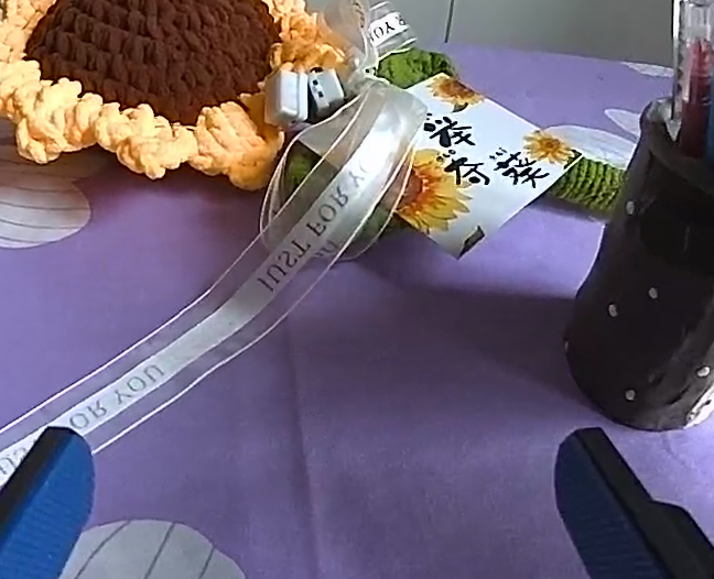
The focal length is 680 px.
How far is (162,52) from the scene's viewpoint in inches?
10.95

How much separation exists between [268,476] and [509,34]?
2.137 ft

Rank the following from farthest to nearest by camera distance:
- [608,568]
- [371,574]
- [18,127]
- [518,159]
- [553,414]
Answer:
1. [518,159]
2. [18,127]
3. [553,414]
4. [371,574]
5. [608,568]

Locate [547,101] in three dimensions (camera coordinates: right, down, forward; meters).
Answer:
(0.129, -0.125, 0.431)

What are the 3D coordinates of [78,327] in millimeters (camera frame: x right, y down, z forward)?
(-100, 14, 229)

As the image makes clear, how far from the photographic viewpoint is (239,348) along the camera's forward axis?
232mm

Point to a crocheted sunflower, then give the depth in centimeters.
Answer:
[154,72], 27.9 centimeters

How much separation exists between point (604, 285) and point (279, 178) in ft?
0.423

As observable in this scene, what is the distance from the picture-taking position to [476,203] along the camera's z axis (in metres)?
0.276

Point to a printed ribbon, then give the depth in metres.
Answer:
(242,308), 0.243 metres

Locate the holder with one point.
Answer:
(667, 297)

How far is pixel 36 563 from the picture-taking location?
0.088 m

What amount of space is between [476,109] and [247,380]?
18.5cm

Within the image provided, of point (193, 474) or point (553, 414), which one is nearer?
point (193, 474)

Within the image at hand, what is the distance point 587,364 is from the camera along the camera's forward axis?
0.229 m

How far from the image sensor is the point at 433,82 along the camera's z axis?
33.7 centimetres

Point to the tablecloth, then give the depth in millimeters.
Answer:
(331, 418), 213 millimeters

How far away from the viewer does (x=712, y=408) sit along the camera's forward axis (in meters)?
0.229

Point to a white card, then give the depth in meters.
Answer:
(485, 165), 0.296 meters

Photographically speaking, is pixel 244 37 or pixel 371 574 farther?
pixel 244 37

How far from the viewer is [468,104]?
327 mm

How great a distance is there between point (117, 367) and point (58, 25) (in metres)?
0.176
